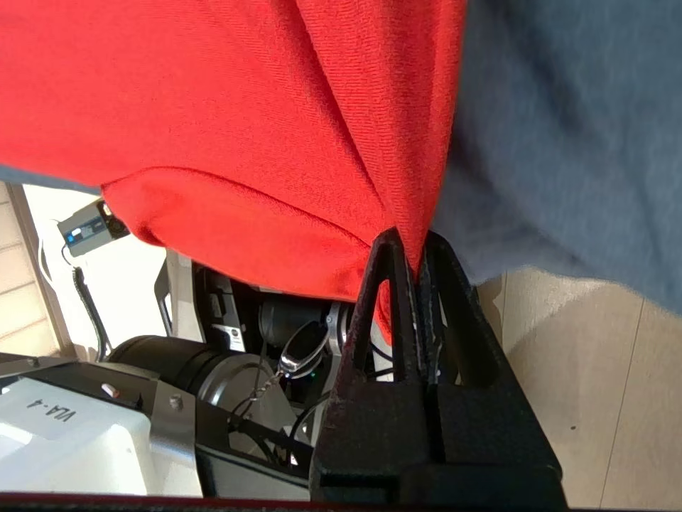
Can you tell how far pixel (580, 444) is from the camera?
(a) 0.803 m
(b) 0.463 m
(a) 0.803 m
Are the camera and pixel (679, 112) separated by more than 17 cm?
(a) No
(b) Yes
(a) No
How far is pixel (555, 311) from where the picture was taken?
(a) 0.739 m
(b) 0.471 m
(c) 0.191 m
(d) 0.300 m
(a) 0.739 m
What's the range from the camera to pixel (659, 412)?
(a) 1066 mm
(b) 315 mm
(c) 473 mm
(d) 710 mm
(d) 710 mm
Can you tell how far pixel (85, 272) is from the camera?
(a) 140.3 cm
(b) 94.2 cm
(a) 140.3 cm
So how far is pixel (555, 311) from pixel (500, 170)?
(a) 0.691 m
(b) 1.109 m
(a) 0.691 m
